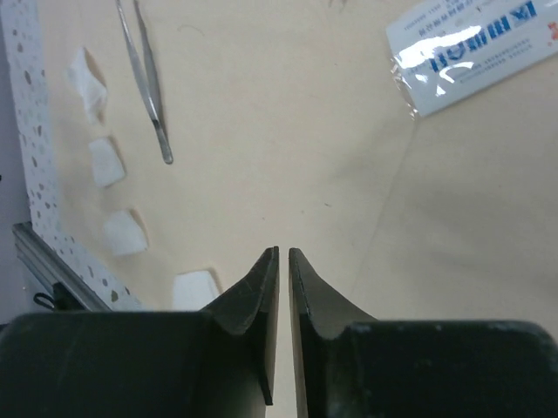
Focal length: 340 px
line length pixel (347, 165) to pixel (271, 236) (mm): 81
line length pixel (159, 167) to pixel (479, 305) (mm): 272
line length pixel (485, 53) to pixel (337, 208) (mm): 105
